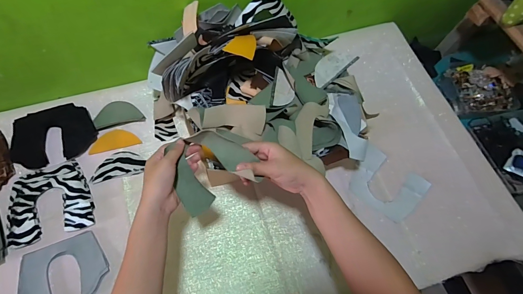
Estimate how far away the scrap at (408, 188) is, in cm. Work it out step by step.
Edges: (358, 167), (417, 205)
Physical size ≈ 15.1 cm
Size in pixels = √((417 - 358)² + (205 - 167)²) = 70 px
Focal length ≈ 290 px
Distance from the camera = focal length · physical size / size in pixels = 290 · 15.1 / 70 = 62.6 cm
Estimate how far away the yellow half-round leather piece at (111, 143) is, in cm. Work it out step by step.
Edges: (88, 152), (141, 141)
Physical size ≈ 12.4 cm
Size in pixels = √((141 - 88)² + (152 - 141)²) = 54 px
Distance from the camera = focal length · physical size / size in pixels = 290 · 12.4 / 54 = 66.6 cm
